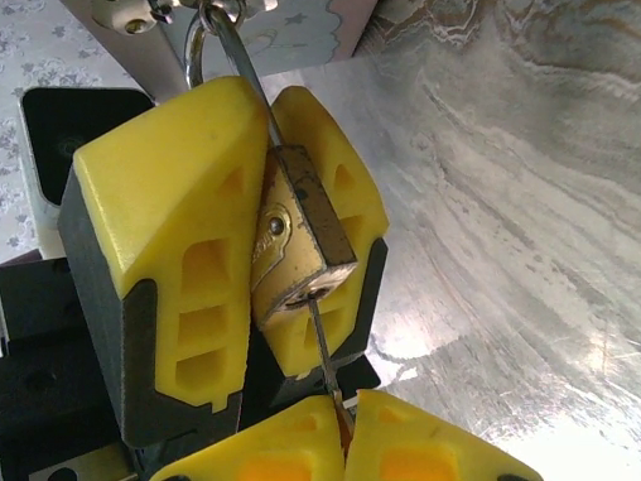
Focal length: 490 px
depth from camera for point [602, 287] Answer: Approximately 8.3 cm.
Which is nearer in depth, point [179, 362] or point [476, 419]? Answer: Point [179, 362].
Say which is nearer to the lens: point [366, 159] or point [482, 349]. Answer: Point [482, 349].
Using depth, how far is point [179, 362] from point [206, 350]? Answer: Approximately 0.5 cm.
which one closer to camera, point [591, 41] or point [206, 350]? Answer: Point [591, 41].
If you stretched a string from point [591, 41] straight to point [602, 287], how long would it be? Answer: Approximately 4.1 cm.
